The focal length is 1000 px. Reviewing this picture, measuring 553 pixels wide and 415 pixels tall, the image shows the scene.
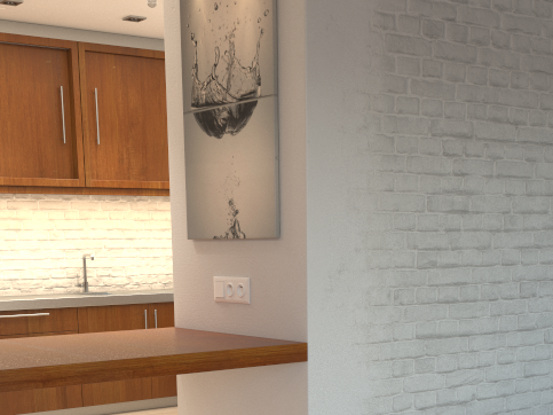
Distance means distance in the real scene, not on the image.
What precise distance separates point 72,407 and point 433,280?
13.1 feet

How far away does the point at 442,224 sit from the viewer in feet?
14.1

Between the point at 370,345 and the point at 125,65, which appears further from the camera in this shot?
the point at 125,65

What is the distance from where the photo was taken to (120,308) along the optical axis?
7.68 metres

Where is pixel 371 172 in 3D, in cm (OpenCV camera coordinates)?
(37, -13, 406)

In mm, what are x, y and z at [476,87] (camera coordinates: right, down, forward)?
(833, -477, 4413)

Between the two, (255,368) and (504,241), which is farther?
(504,241)

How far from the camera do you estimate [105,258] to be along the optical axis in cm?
830

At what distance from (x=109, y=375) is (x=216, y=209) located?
45.4 inches

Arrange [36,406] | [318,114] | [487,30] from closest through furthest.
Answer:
[318,114] < [487,30] < [36,406]

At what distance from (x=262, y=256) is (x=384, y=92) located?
779 millimetres

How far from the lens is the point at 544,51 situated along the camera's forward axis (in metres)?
4.67

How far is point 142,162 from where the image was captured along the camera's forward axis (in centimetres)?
806

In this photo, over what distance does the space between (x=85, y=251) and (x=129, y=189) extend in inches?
26.2

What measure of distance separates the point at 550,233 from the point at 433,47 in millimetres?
1059

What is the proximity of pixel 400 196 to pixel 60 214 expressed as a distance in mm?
4509

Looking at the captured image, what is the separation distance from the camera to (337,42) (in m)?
3.97

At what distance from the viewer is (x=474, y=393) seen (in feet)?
14.4

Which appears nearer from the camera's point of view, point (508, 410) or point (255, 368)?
point (255, 368)

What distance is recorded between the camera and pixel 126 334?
431 cm

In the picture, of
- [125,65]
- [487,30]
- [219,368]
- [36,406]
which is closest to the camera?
[219,368]

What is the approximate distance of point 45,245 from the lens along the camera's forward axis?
7.99 m

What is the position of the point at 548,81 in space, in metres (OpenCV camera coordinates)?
(1.20, -0.53, 4.69)
